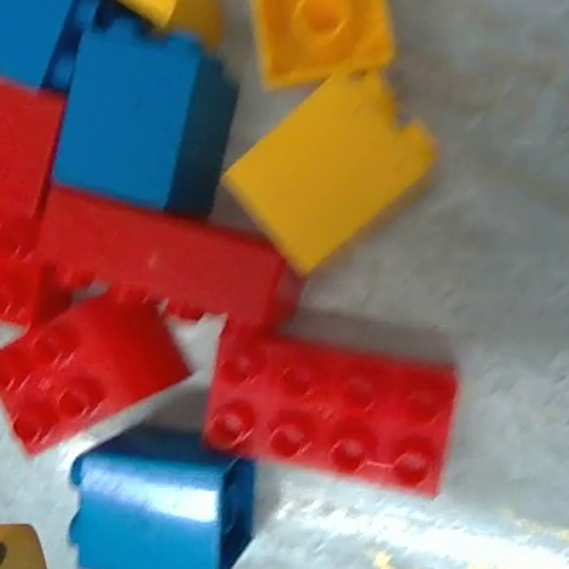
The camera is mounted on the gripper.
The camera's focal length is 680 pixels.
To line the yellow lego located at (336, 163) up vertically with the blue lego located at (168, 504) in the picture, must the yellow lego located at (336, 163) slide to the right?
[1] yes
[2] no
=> 2
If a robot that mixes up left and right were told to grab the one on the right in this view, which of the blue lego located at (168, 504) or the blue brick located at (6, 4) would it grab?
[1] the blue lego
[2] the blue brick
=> 2
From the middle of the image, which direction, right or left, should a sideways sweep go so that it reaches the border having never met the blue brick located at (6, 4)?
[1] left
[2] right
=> 2
